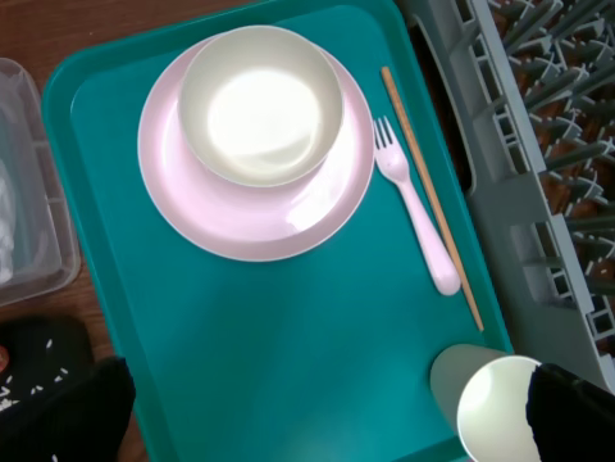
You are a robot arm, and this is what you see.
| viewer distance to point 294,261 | 34.8 centimetres |
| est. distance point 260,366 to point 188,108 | 21.3 centimetres |
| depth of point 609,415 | 6.6 centimetres |
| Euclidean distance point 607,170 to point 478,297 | 16.0 centimetres |
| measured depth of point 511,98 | 25.6 centimetres |
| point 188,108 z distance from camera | 32.7 centimetres |
